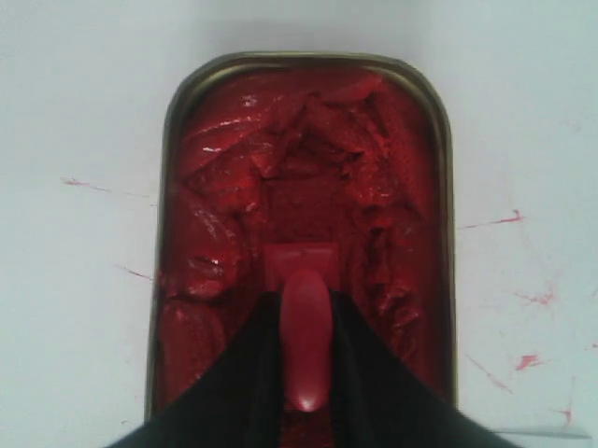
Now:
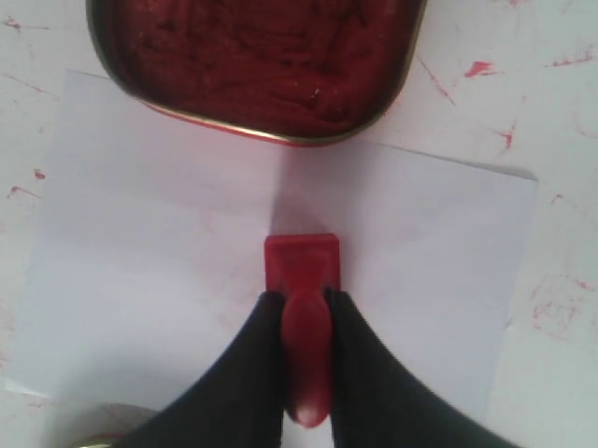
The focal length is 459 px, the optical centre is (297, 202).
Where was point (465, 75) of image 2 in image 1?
[517, 368]
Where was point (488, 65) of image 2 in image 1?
[534, 357]
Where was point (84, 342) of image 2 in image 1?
out of view
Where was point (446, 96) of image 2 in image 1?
[504, 388]
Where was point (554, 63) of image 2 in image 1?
[593, 345]
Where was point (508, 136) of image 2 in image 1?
[567, 412]
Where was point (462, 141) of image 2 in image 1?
[527, 423]
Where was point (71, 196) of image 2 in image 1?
out of view
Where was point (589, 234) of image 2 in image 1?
out of view
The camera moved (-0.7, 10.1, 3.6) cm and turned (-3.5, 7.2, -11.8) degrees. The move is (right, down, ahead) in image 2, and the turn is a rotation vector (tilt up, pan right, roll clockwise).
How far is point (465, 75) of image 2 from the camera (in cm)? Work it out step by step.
Same point in image 1: (517, 368)
Lens distortion: small
Without the rotation = (517, 368) rotated by (3.5, -7.2, 11.8) degrees = (414, 363)
Parallax in y = 363 - 75 = 288 px
Pixels from centre = 363 - 202 = 161 px
Depth = (focal length × move down - pixels from centre × move ahead) / parallax = (459 × 10.1 - 161 × 3.6) / 288 = (4635.9 - 579.6) / 288 = 4056.3 / 288 = 14.1 cm
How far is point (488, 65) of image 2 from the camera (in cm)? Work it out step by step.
Same point in image 1: (534, 357)
Lens distortion: small
Without the rotation = (534, 357) rotated by (3.5, -7.2, 11.8) degrees = (431, 356)
Parallax in y = 356 - 65 = 291 px
Pixels from centre = 356 - 202 = 154 px
Depth = (focal length × move down - pixels from centre × move ahead) / parallax = (459 × 10.1 - 154 × 3.6) / 291 = (4635.9 - 554.4) / 291 = 4081.5 / 291 = 14.0 cm
